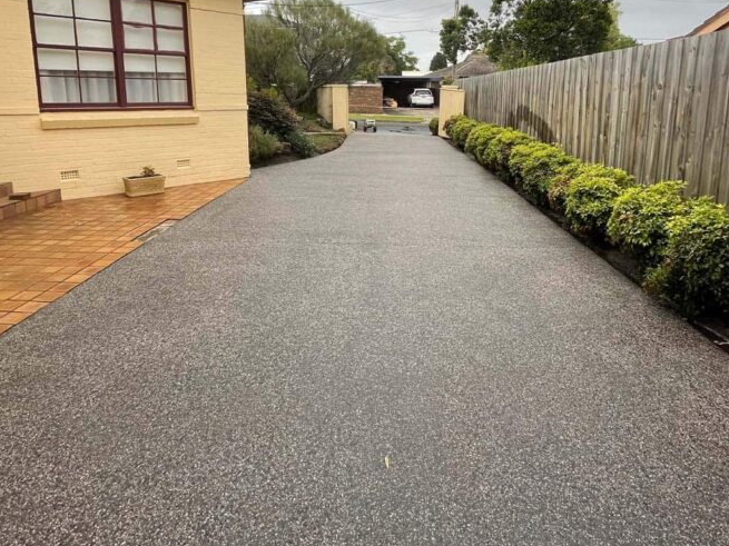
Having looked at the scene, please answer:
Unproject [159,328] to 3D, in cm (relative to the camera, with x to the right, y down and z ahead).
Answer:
(-133, 36, 405)

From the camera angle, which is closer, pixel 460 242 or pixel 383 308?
pixel 383 308

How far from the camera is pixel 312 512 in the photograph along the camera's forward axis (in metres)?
2.27

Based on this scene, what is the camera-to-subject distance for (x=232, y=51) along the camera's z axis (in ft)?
32.9

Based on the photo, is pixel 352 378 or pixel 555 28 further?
pixel 555 28

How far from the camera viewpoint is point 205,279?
201 inches

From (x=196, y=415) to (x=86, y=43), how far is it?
24.3 ft

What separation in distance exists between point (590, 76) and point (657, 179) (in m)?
2.69

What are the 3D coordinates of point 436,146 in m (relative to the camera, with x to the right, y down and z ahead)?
(2.19, -3.84, 18.33)

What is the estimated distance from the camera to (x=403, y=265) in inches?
218

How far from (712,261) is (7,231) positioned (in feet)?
21.6

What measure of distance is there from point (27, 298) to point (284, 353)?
2.22 metres

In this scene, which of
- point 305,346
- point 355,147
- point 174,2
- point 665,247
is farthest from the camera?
point 355,147

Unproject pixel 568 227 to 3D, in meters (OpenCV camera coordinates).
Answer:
(2.35, -0.53, 6.96)

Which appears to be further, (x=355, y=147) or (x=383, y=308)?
(x=355, y=147)

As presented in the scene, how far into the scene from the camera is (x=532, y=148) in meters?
9.12

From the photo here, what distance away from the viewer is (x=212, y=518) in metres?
2.24

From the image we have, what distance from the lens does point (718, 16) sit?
43.3ft

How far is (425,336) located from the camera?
391 cm

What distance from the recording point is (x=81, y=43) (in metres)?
8.48

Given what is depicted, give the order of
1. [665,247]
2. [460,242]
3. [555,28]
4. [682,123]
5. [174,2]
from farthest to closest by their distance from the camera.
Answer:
[555,28] > [174,2] > [460,242] > [682,123] > [665,247]

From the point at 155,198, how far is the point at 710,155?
6986 millimetres

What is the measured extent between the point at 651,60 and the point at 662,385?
408 centimetres
